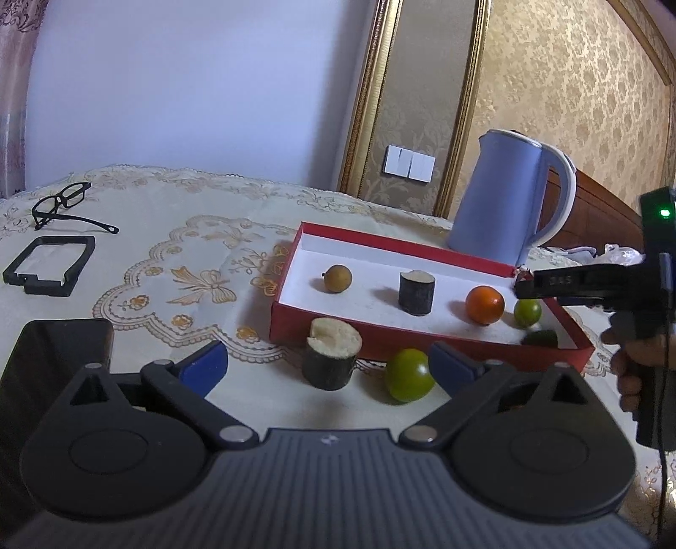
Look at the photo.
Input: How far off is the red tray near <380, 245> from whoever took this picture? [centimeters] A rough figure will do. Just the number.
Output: 38
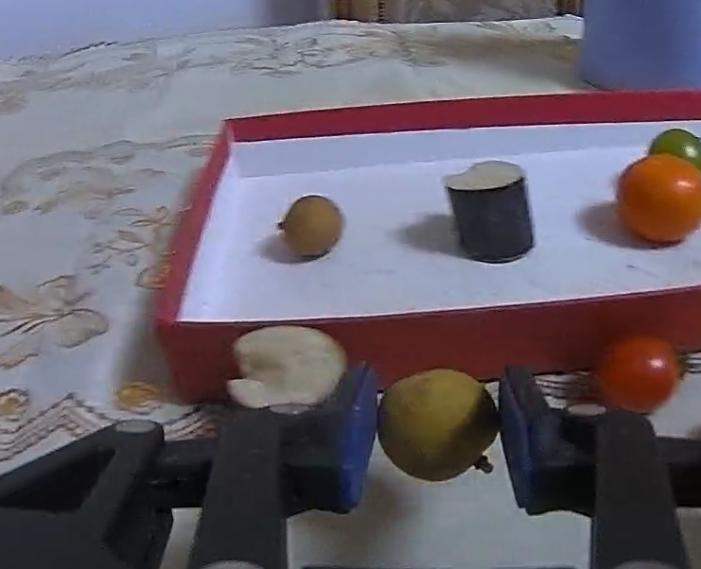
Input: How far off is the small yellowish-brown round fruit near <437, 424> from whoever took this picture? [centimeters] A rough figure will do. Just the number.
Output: 14
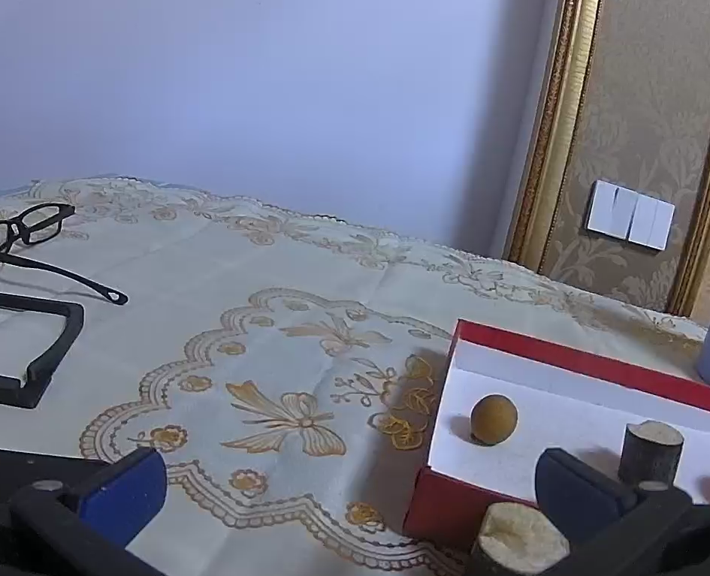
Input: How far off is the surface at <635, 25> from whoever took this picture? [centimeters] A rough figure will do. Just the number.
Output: 82
